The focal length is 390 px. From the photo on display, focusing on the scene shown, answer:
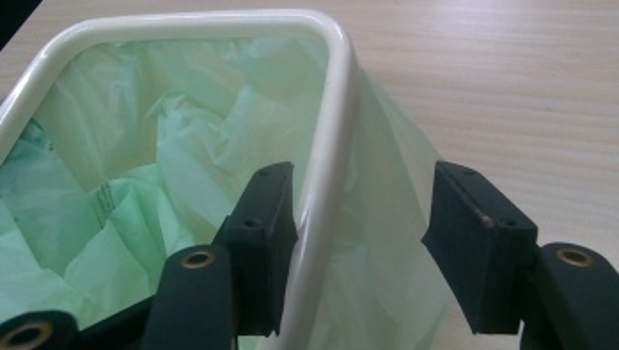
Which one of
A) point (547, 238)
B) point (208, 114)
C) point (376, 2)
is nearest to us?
point (208, 114)

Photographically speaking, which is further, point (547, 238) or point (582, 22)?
point (582, 22)

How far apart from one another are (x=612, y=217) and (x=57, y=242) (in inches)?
11.50

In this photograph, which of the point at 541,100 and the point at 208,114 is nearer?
the point at 208,114

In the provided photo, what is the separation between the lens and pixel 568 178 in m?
0.23

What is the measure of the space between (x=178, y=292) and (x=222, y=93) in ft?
0.45

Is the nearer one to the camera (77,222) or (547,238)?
(77,222)

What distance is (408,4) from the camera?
1.114 ft

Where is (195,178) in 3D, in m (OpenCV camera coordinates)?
(-0.054, 0.002, 0.186)

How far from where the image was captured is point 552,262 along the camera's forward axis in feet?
0.21

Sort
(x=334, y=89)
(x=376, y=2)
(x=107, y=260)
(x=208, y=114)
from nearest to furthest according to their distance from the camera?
1. (x=334, y=89)
2. (x=107, y=260)
3. (x=208, y=114)
4. (x=376, y=2)

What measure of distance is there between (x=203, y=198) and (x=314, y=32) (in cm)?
9.1

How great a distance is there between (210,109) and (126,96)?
47 millimetres

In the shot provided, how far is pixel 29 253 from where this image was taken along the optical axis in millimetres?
164

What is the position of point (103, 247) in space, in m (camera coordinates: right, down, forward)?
(-0.092, 0.033, 0.178)

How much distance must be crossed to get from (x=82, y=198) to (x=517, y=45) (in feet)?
1.01

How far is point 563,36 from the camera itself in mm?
277

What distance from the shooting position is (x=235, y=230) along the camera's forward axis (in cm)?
7.4

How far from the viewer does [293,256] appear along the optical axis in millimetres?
95

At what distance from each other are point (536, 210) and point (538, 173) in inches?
1.02

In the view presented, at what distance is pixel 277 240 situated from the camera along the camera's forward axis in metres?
0.08

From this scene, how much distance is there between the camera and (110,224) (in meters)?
0.20

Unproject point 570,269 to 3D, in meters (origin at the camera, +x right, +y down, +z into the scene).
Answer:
(0.043, 0.016, 0.062)
